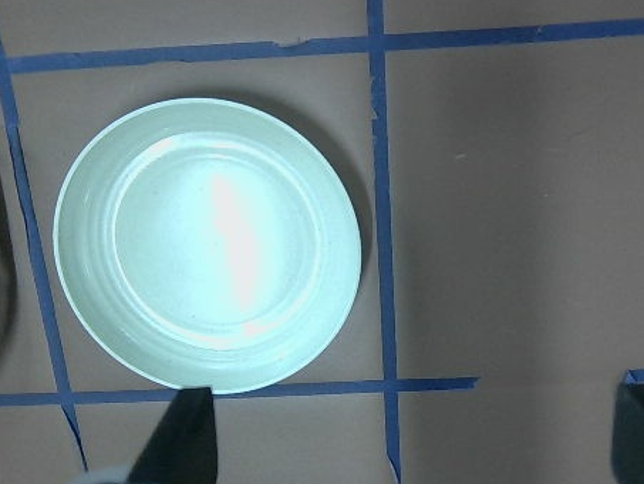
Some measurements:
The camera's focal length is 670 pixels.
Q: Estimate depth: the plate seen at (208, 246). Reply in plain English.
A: The camera is 17.7 inches from the plate seen at (208, 246).
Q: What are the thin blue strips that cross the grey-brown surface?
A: Strips of blue tape
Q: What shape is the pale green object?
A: Round
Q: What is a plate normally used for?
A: A plate is normally used for serving and holding food.
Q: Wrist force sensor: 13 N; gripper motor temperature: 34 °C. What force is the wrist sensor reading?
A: The wrist force sensor is reading 13 N.
